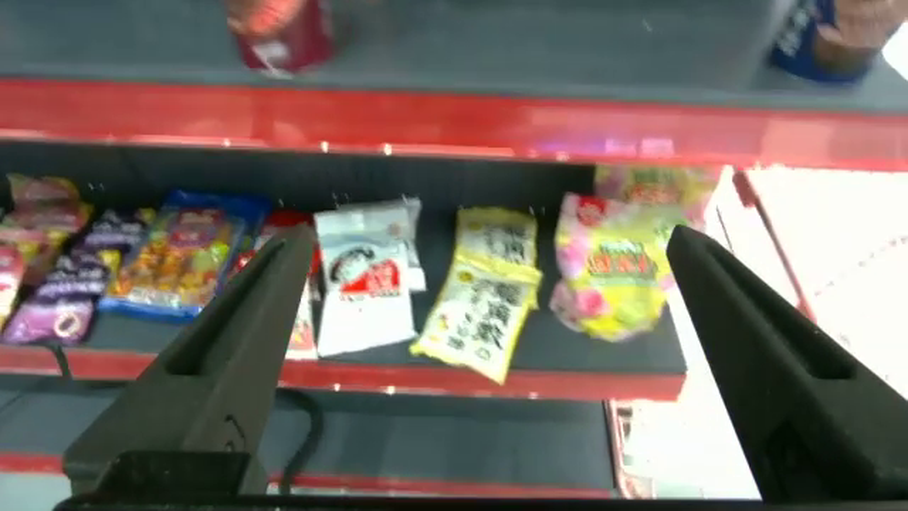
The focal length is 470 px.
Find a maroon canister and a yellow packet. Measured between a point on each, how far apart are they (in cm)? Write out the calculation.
Maroon canister: at (281, 27), depth ≈ 29.1 cm
Yellow packet: at (487, 297), depth ≈ 68.3 cm
Offset across the image ≈ 25.6 cm
Depth offset = 68.3 − 29.1 = 39.2 cm
Total distance = √(offset across the image² + depth offset²) = √(25.6² + 39.2²) = 46.8 cm
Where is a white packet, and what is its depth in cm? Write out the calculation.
Pixel: (366, 311)
Opposite edges: (325, 283), (406, 279)
Size in pixels = √((406 − 325)² + (283 − 279)²) = 81 px
Physical size ≈ 11.7 cm
Distance from the camera = focal length × physical size / size in pixels = 470 × 11.7 / 81 = 67.9 cm
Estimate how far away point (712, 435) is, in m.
1.066
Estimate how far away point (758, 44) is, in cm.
35.7
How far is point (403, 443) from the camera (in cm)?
95.6
